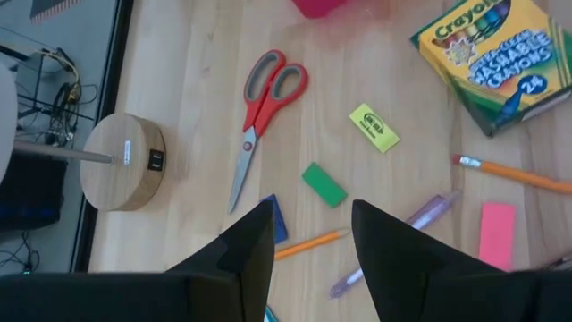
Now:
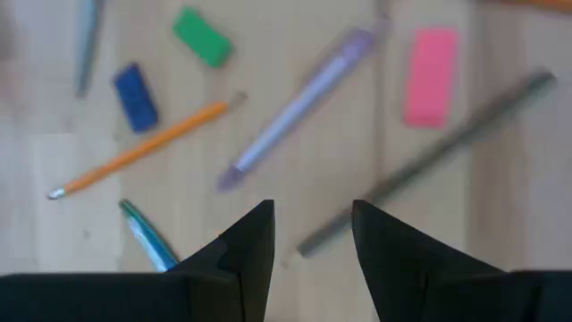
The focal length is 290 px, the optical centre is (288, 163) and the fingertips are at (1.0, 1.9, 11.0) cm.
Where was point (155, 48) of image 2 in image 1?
[288, 186]
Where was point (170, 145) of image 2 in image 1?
[296, 257]
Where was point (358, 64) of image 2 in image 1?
[439, 220]
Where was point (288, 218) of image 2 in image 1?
out of view
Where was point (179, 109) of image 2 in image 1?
[304, 232]
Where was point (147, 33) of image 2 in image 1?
[283, 175]
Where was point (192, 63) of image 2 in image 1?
[315, 202]
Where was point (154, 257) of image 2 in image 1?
out of view
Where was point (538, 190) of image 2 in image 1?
out of view
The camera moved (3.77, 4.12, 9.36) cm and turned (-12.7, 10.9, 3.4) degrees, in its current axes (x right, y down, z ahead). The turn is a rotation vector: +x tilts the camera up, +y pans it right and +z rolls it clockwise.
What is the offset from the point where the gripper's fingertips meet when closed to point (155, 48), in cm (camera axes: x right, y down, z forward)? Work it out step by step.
In image 1: (288, 186)
Lens distortion: small
Corrected for the turn = (288, 186) rotated by (12.7, -10.9, -3.4) degrees = (231, 123)
Parallax in x = 231 - 155 = 76 px
Pixels from centre = 231 - 288 = -57 px
Depth = (focal length * move right - pixels from centre * move ahead) / parallax = (290 * 3.77 - (-57) * 9.36) / 76 = (1093.3 - (-533.52)) / 76 = 1626.82 / 76 = 21.4 cm
Right of the camera = (x - centre x) * depth / focal length = (155 - 288) * 21.4 / 290 = -9.8 cm
Down from the camera = (y - centre y) * depth / focal length = (48 - 163) * 21.4 / 290 = -8.5 cm
From the fingertips = (right, down, depth) - fingertips = (-9.8, -8.5, 21.4) - (1.0, 1.9, 11.0) = (-10.8, -10.4, 10.4) cm
Is that point where the fingertips would close? no
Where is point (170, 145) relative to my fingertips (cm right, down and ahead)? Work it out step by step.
In image 1: (296, 257)
Lens distortion: small
Corrected for the turn = (296, 257) rotated by (12.7, -10.9, -3.4) degrees = (245, 191)
Parallax in x = 245 - 170 = 75 px
Pixels from centre = 245 - 288 = -43 px
Depth = (focal length * move right - pixels from centre * move ahead) / parallax = (290 * 3.77 - (-43) * 9.36) / 75 = (1093.3 - (-402.48)) / 75 = 1495.78 / 75 = 19.9 cm
Right of the camera = (x - centre x) * depth / focal length = (170 - 288) * 19.9 / 290 = -8.1 cm
Down from the camera = (y - centre y) * depth / focal length = (145 - 163) * 19.9 / 290 = -1.2 cm
From the fingertips = (right, down, depth) - fingertips = (-8.1, -1.2, 19.9) - (1.0, 1.9, 11.0) = (-9.1, -3.1, 8.9) cm
Is that point where the fingertips would close? no
